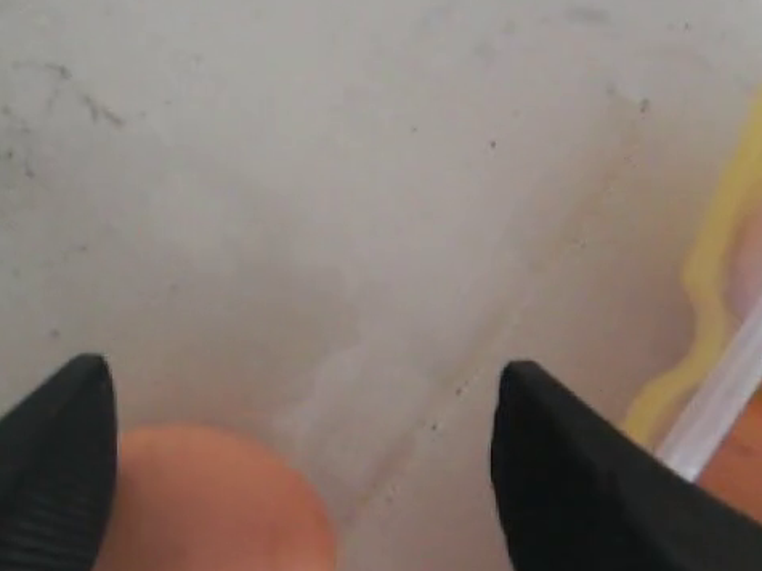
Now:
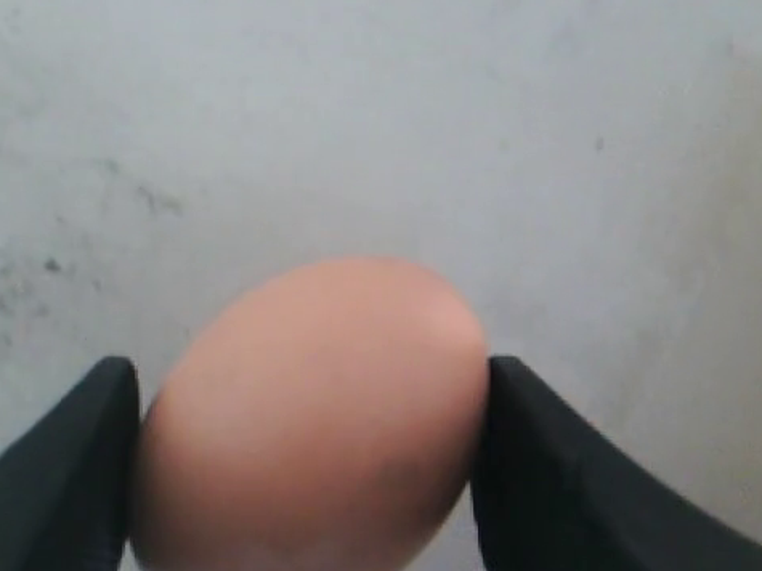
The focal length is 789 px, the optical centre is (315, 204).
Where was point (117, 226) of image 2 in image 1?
[57, 127]
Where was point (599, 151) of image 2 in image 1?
[485, 148]
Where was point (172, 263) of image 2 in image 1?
[101, 170]
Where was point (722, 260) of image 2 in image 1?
[564, 257]
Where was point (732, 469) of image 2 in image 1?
hidden
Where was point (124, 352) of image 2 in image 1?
[42, 240]
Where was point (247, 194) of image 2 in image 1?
[181, 122]
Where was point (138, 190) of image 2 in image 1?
[82, 98]
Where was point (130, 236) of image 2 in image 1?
[67, 138]
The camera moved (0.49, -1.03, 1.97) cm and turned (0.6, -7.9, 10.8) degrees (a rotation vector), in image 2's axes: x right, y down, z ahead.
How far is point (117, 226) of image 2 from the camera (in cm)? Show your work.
Same point in image 1: (57, 127)
Lens distortion: small
With the camera's turn undone = (57, 127) rotated by (-0.6, 7.9, -10.8) degrees = (164, 176)
Disparity in y = 176 - 226 = -50 px
Pixels from centre = 176 - 204 = -28 px
Depth = (focal length · move down - pixels from centre · move ahead) / disparity = (789 · (-1.03) - (-28) · 1.97) / (-50) = (-812.67 - (-55.16)) / (-50) = -757.51 / (-50) = 15.2 cm
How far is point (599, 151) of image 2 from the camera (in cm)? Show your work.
Same point in image 1: (485, 148)
Lens distortion: small
With the camera's turn undone = (485, 148) rotated by (-0.6, 7.9, -10.8) degrees = (589, 112)
Disparity in y = 112 - 151 = -39 px
Pixels from centre = 112 - 204 = -92 px
Depth = (focal length · move down - pixels from centre · move ahead) / disparity = (789 · (-1.03) - (-92) · 1.97) / (-39) = (-812.67 - (-181.24)) / (-39) = -631.43 / (-39) = 16.2 cm
